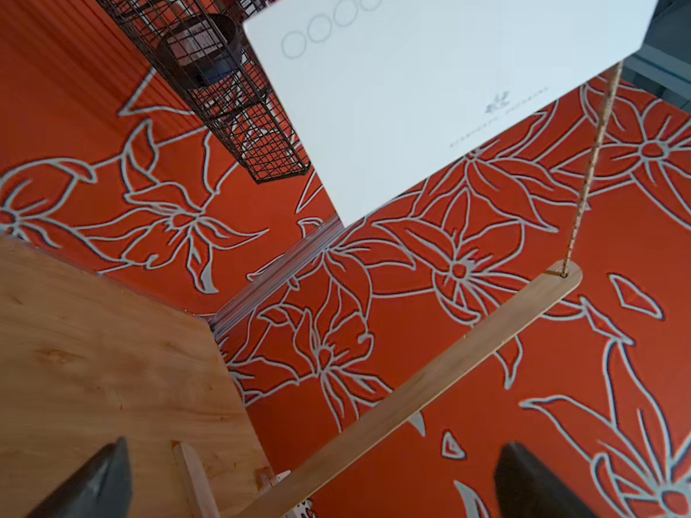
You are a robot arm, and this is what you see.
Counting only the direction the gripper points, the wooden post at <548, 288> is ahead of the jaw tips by 257 mm.
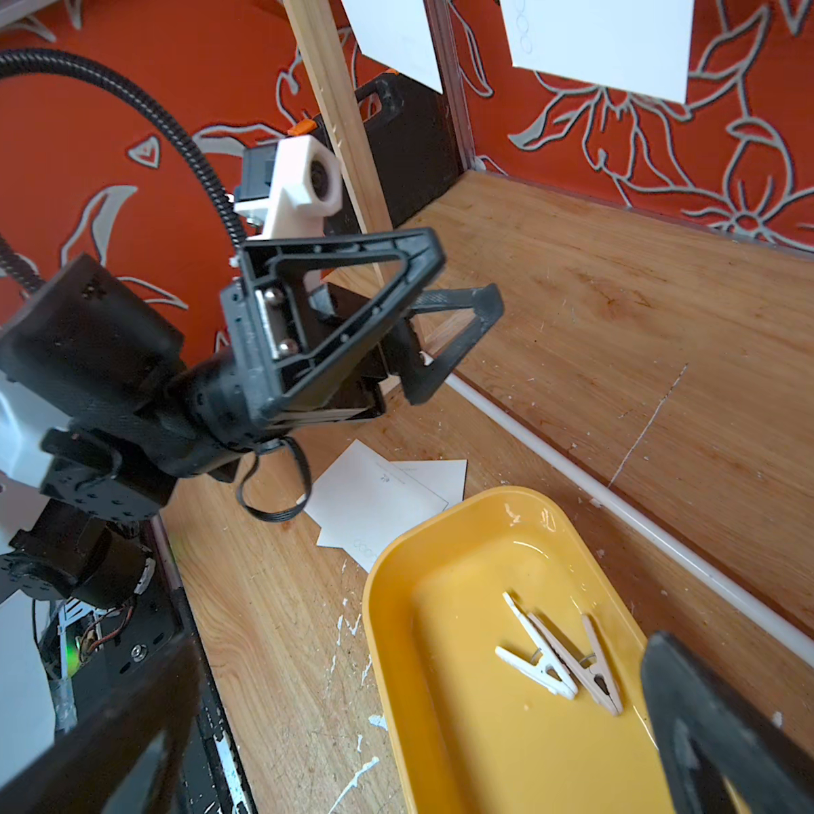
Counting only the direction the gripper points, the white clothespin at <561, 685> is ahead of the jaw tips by 139 mm.
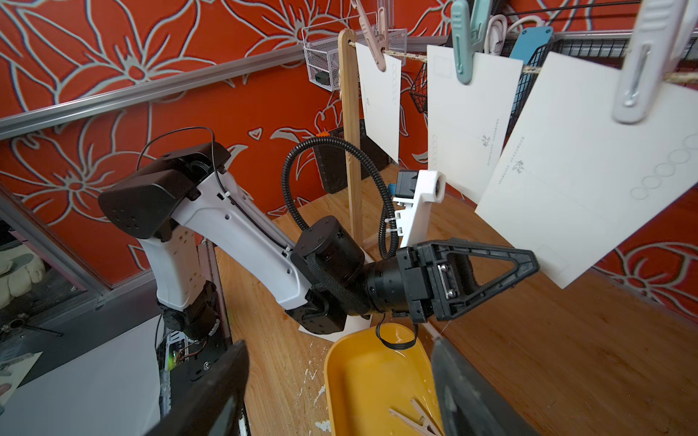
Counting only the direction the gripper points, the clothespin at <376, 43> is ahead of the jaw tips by 283 mm.
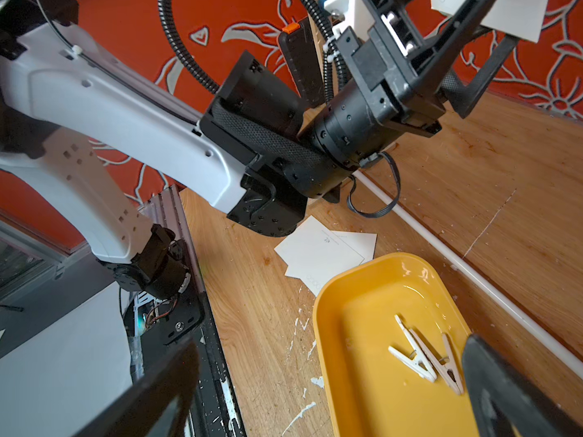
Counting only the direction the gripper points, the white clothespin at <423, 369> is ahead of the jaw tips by 145 mm.
